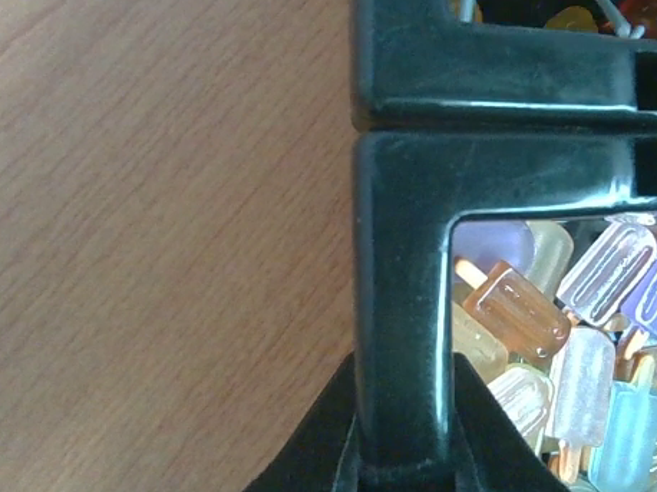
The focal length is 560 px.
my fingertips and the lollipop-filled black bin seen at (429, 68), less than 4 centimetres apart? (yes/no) No.
